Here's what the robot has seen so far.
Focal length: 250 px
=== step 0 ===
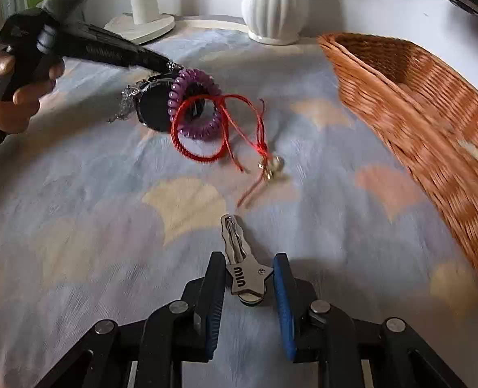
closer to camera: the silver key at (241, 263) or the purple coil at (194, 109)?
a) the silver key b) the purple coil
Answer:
a
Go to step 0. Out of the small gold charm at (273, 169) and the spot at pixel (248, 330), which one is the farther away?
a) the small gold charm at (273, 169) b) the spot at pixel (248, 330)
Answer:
a
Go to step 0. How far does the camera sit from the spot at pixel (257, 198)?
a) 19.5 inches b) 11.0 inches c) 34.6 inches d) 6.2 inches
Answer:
d
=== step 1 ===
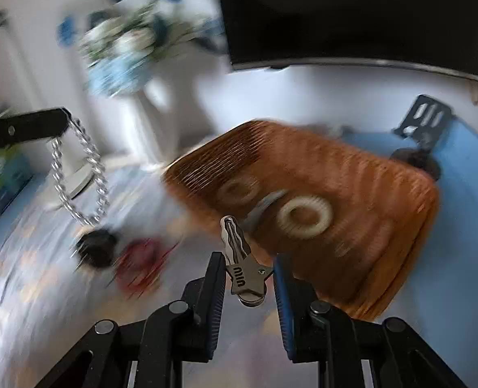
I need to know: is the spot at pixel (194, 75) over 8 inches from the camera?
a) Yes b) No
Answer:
a
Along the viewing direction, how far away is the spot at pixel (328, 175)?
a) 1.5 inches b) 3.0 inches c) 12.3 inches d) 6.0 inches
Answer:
c
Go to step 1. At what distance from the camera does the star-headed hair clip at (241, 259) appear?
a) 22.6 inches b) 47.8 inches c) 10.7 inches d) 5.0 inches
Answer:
d
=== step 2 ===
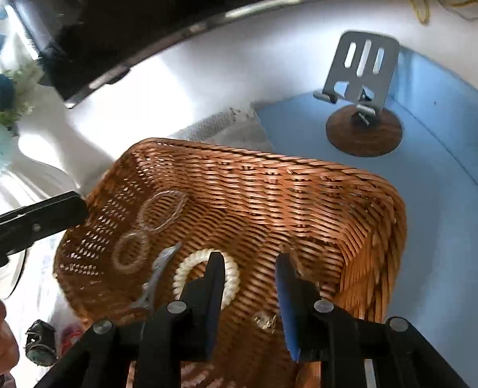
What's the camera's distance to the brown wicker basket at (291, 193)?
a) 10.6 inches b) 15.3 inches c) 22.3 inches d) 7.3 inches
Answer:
d
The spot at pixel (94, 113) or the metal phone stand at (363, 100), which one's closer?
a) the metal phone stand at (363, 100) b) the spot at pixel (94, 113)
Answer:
a
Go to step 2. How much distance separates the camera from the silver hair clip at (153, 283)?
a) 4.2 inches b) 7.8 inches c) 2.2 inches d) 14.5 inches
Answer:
b
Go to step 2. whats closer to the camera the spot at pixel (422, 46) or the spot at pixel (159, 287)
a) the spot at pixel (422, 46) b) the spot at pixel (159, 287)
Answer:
b
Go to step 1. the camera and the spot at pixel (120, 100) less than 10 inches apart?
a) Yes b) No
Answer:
b
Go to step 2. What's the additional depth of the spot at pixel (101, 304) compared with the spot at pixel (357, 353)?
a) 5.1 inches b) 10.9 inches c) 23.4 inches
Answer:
a
